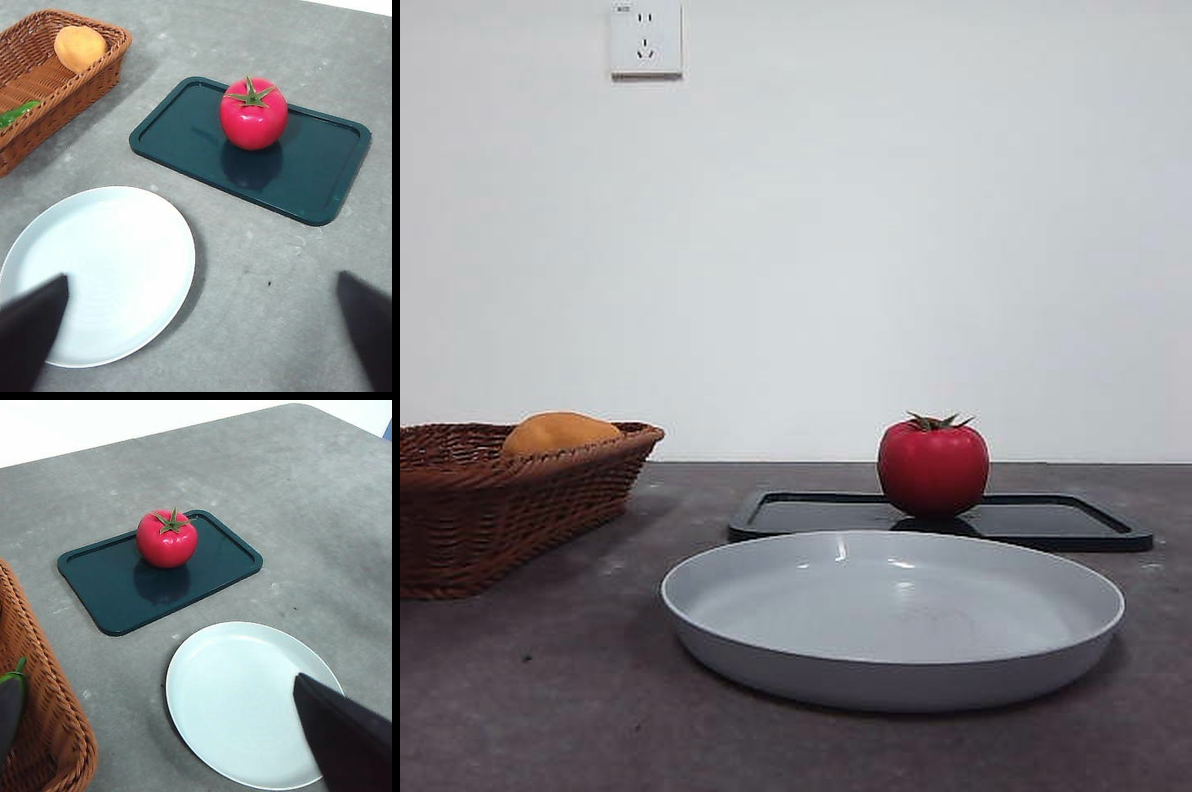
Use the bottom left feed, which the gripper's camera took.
* **the tomato at (x=167, y=538) width estimate:** 3.2 inches
* **the tomato at (x=167, y=538) depth (from camera):** 18.9 inches
